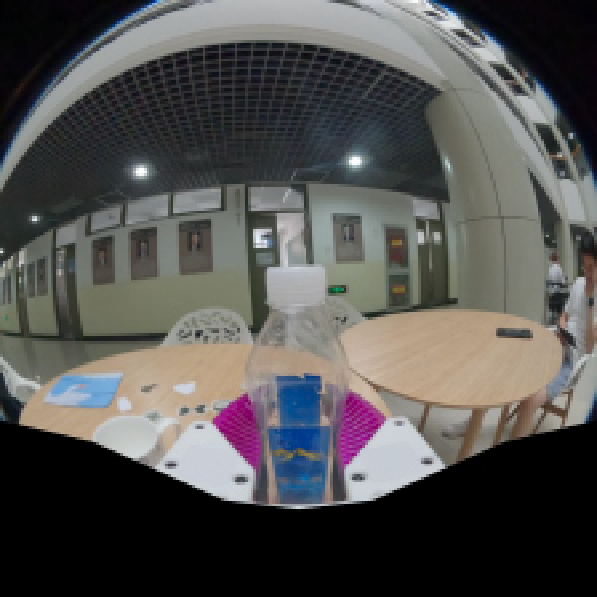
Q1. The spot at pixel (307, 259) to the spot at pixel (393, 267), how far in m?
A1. The straight-line distance between the spot at pixel (307, 259) and the spot at pixel (393, 267) is 1.78 meters.

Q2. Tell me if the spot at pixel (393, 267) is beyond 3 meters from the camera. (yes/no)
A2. yes

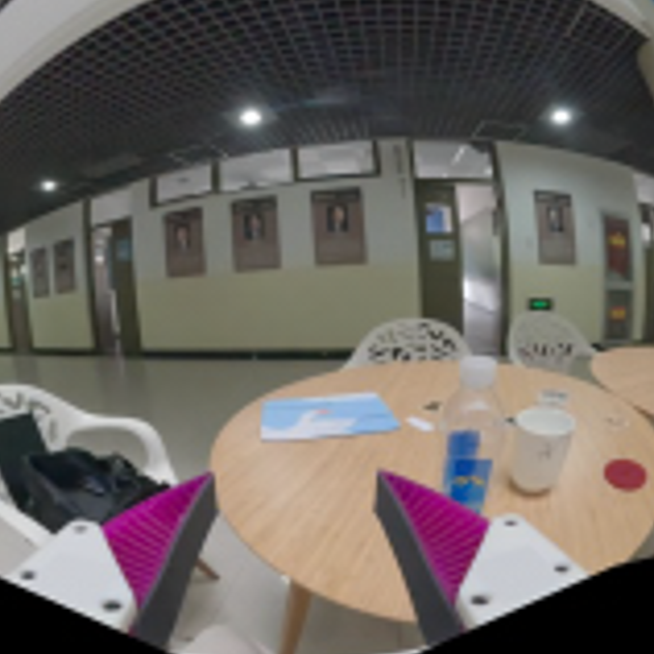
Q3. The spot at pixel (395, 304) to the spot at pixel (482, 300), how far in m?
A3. The straight-line distance between the spot at pixel (395, 304) and the spot at pixel (482, 300) is 1.09 meters.

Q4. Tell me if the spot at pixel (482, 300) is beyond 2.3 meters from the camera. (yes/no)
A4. yes

